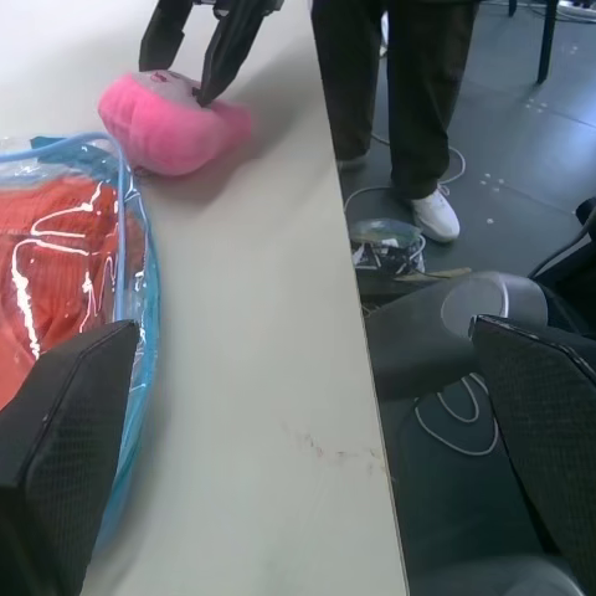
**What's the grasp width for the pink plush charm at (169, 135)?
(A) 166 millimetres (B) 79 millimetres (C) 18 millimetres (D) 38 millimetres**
(B)

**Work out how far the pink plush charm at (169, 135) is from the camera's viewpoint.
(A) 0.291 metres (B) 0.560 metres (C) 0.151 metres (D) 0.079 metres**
(A)

